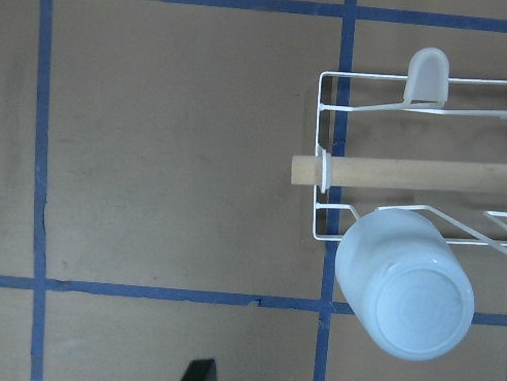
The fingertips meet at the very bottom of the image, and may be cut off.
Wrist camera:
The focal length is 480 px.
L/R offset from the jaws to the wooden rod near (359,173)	0.4 centimetres to the right
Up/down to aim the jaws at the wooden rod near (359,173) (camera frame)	up
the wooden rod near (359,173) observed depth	21.5 centimetres
